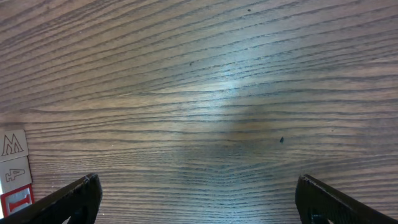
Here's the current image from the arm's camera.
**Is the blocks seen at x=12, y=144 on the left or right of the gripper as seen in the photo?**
left

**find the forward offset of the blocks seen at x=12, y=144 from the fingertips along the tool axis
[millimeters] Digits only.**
105

